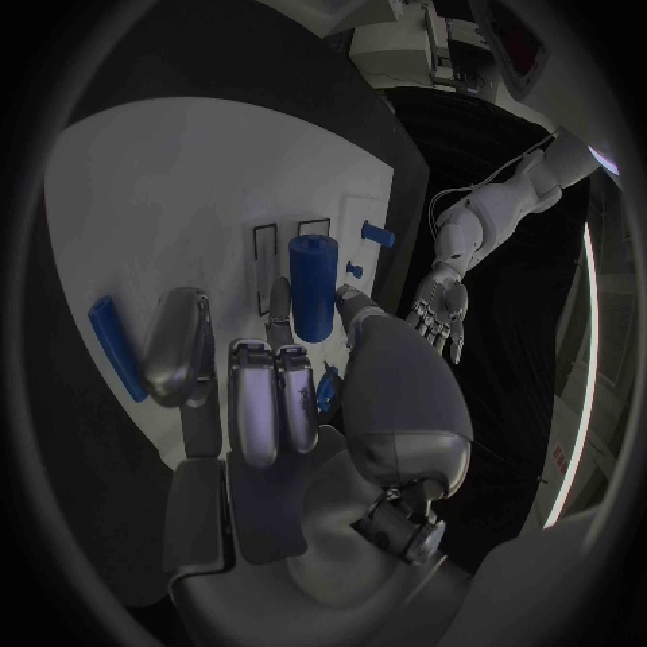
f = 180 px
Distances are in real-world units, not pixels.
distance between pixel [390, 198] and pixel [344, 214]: 166 millimetres
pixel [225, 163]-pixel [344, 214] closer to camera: pixel [225, 163]
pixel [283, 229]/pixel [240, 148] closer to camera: pixel [240, 148]
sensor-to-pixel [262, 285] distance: 131 millimetres
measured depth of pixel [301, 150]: 122 millimetres
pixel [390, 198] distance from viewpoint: 289 millimetres
